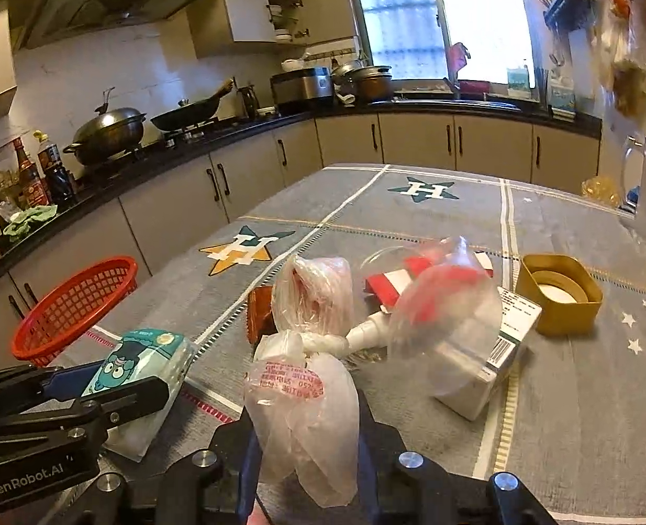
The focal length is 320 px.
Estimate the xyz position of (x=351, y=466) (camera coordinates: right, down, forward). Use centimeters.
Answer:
(1.0, 6.4, 8.7)

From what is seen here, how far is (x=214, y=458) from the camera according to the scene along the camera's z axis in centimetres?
6.7

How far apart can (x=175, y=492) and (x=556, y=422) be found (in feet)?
0.609

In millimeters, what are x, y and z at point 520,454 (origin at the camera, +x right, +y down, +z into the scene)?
(103, 91, 118)

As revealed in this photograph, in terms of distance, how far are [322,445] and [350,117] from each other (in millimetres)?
1646

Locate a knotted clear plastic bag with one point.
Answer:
[304, 398]

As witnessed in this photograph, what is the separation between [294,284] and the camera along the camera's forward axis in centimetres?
13.0

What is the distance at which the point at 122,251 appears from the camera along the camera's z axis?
82.1 cm

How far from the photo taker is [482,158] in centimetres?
128.5

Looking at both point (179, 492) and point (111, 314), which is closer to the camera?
point (179, 492)

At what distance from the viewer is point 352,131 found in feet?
5.085

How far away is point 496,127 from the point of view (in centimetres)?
118.6

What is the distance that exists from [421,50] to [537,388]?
2.225 metres

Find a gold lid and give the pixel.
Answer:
[560,298]

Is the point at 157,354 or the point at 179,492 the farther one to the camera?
the point at 157,354

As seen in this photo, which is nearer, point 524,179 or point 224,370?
point 224,370

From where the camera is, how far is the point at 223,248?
1.163 feet

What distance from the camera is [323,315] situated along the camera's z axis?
4.92 inches

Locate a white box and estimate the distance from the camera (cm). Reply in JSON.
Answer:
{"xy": [492, 366], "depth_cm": 13.3}

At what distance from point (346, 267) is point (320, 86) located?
170.7cm
